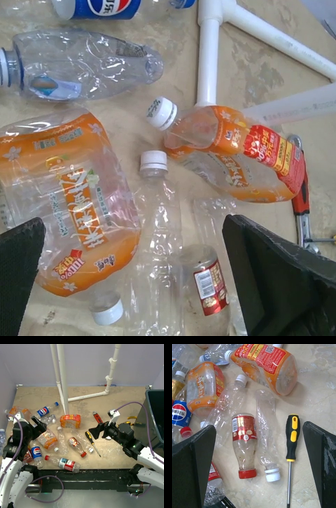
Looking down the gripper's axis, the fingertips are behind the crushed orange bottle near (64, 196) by 6.9 centimetres.
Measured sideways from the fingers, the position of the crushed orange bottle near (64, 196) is 6.7 centimetres left.
